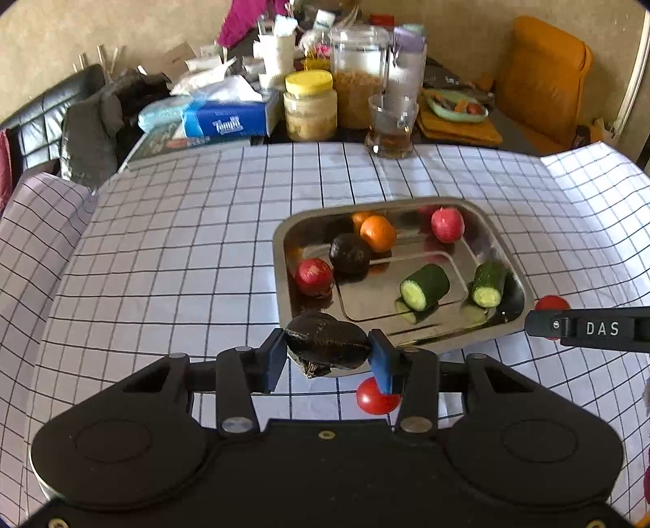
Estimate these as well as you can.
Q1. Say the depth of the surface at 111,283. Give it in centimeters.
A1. Roughly 31.2 cm

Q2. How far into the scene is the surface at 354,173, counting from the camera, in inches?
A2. Roughly 17.0 in

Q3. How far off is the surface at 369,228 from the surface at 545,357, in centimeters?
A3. Roughly 24.4 cm

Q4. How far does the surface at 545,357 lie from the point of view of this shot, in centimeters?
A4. Roughly 25.6 cm

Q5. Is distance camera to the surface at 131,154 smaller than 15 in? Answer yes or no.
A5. No

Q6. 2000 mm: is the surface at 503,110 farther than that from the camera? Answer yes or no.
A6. No

